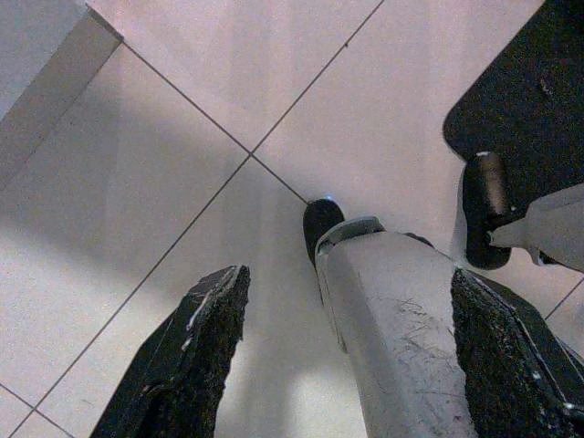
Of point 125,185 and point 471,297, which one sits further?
point 125,185

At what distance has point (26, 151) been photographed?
0.571 meters

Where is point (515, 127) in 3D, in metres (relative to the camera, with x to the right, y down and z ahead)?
(0.366, -0.151, 0.615)

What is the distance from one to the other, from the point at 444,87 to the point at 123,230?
58.0cm

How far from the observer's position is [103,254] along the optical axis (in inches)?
23.96

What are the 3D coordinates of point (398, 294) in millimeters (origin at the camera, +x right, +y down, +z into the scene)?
(42, 31, 152)

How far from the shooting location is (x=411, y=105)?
0.614 meters

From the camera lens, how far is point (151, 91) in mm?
585

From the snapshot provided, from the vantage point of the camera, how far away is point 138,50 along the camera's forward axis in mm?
577

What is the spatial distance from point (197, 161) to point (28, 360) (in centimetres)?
44.0

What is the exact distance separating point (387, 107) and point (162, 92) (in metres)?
0.362

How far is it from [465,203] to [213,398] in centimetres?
61.4

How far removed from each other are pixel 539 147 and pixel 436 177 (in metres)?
0.179

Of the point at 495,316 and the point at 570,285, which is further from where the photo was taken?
the point at 570,285

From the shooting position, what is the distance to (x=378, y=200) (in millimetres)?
625

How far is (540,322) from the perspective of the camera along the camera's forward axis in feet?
0.265

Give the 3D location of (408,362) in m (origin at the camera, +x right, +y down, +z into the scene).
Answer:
(0.036, 0.046, 0.118)

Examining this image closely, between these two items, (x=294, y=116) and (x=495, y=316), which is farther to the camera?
(x=294, y=116)

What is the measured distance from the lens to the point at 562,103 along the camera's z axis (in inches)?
24.44

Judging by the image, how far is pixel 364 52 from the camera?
60.1cm

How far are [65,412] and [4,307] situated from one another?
204mm
